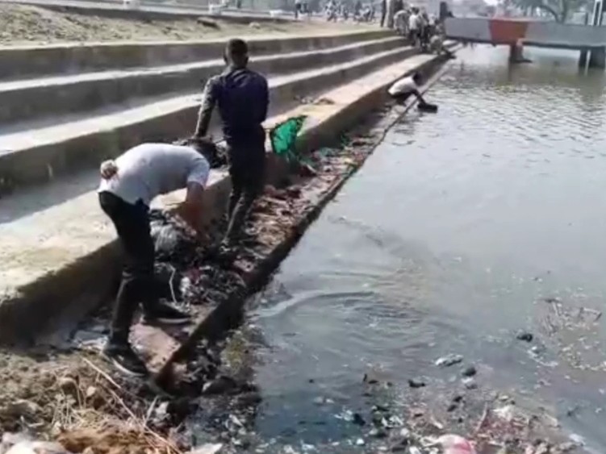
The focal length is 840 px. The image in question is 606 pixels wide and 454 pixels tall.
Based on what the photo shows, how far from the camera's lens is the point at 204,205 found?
26.1 ft

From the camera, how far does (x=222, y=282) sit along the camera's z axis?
7014 mm

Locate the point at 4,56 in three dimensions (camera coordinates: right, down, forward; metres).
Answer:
(-3.56, -2.03, 10.04)

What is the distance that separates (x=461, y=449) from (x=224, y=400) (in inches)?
60.6

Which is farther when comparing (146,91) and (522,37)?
(522,37)

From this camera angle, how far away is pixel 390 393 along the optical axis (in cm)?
573

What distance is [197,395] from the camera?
17.7 feet

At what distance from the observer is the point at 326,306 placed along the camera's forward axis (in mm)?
7392

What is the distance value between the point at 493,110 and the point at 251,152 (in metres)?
16.8

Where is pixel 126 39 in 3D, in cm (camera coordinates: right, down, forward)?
(-310, -330, 1474)

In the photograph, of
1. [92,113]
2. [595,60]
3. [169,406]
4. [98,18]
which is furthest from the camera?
[595,60]

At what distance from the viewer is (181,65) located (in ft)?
46.5

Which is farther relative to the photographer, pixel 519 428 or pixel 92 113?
pixel 92 113

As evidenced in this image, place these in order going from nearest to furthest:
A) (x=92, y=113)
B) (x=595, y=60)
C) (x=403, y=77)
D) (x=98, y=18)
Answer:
(x=92, y=113) → (x=98, y=18) → (x=403, y=77) → (x=595, y=60)

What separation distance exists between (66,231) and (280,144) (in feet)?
15.9

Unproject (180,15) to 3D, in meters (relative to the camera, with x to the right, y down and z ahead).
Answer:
(-3.08, -5.31, 21.05)

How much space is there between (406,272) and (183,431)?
404cm

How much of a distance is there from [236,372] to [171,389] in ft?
2.38

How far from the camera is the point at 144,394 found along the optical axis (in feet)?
16.4

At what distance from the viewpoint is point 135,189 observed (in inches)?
194

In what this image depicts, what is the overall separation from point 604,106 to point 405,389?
21709 millimetres

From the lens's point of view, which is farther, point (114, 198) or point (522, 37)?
point (522, 37)

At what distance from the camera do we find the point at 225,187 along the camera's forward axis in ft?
28.7
